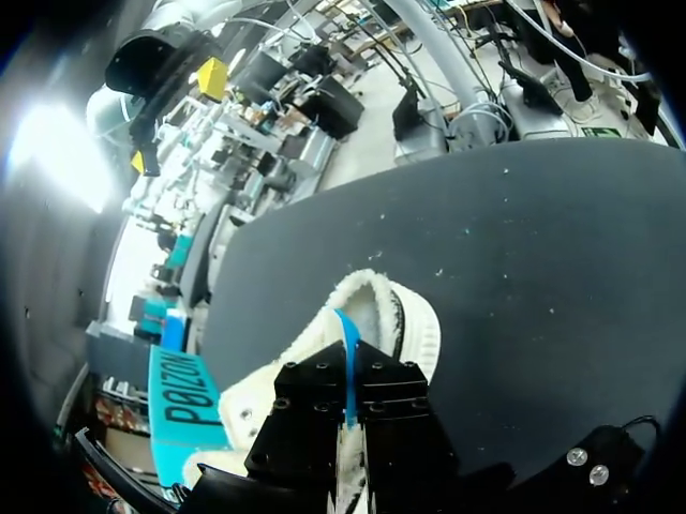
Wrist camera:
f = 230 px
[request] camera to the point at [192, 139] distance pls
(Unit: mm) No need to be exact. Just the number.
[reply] 1165
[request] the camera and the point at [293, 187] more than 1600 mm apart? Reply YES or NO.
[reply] YES
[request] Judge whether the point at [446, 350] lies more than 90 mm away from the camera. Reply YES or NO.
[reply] YES
